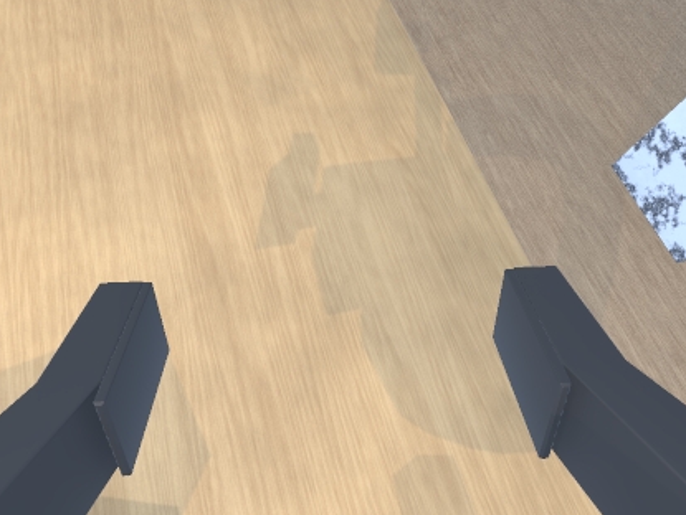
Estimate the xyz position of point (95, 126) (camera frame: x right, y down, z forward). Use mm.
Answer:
(-133, -70, 283)

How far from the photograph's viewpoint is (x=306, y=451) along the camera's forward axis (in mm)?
236

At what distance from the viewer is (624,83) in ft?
6.515

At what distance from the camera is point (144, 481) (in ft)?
0.705

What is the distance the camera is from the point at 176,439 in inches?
8.84

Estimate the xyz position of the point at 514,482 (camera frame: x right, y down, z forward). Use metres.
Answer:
(0.077, 0.100, 0.255)

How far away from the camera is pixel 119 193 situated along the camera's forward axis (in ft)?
0.882

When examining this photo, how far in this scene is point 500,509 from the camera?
9.74 inches

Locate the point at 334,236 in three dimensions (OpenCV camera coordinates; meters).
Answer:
(-0.005, -0.012, 0.291)

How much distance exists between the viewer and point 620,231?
159.9 centimetres

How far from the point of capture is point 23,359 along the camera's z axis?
223mm

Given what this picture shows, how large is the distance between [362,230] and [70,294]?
0.147m

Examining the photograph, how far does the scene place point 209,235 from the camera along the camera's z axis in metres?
0.271
